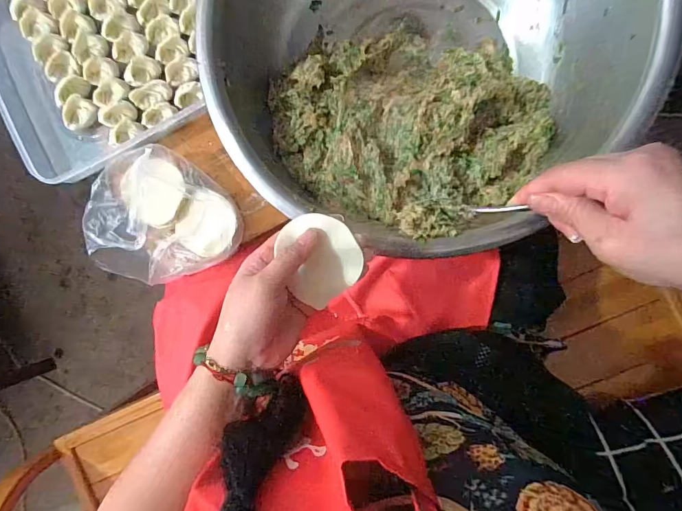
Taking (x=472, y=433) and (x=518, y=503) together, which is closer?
(x=518, y=503)

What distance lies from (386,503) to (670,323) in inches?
21.50

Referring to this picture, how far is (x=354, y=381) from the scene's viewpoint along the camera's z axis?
0.29 m

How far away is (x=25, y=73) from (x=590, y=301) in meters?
0.86

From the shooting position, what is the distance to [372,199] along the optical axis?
0.39 m

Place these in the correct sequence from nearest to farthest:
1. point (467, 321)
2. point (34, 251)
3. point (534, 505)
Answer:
point (534, 505) < point (467, 321) < point (34, 251)

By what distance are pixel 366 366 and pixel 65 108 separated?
0.48 metres

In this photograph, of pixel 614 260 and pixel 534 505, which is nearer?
pixel 534 505

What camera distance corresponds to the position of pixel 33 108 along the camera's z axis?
0.51 metres

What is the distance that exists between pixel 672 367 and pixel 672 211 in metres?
0.48

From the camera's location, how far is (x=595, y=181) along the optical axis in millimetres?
238

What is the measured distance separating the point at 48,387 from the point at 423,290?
1201mm

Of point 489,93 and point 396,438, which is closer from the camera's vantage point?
point 396,438

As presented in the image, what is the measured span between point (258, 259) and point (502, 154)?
25.4 cm

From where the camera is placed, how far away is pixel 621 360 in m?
0.60

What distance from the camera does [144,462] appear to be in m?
0.32

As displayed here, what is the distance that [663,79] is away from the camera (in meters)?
0.32

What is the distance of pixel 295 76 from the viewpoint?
0.40m

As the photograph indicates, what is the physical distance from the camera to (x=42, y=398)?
43.13 inches

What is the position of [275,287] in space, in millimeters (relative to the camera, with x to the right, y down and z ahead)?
(-52, 24, 300)

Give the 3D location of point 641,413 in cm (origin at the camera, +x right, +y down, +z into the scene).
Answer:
(41.7, 22.0, 58.0)

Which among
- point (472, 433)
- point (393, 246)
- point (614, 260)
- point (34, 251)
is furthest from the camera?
point (34, 251)

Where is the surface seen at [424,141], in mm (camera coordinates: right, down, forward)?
(80, -111, 390)
